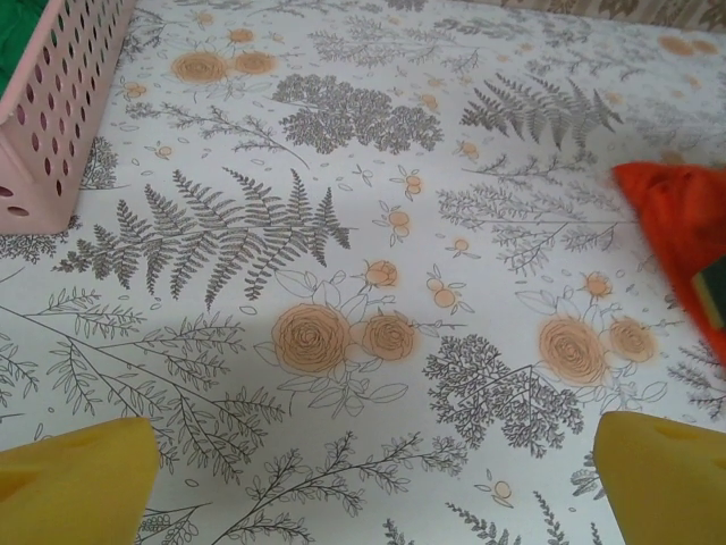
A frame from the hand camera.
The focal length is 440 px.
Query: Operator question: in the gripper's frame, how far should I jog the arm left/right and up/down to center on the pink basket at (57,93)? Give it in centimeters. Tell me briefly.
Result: Move 15.9 centimeters left and 5.7 centimeters up.
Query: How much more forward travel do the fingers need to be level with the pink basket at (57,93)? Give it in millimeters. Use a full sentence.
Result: Measured along the approach axis, the fingertips are short of the pink basket at (57,93) by 168 millimeters.
